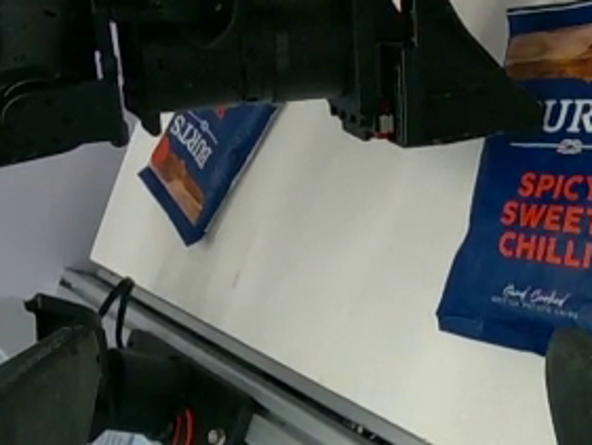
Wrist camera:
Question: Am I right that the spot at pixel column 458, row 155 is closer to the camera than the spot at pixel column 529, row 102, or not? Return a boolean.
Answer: False

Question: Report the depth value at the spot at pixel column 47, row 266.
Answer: 917 mm.

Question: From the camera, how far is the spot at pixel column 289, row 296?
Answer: 606 mm.

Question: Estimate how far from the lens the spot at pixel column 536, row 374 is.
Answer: 427 mm.

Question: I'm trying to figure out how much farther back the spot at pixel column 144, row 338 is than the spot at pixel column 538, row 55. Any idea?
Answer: 273 mm.

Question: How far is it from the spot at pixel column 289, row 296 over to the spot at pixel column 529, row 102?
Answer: 248 mm.

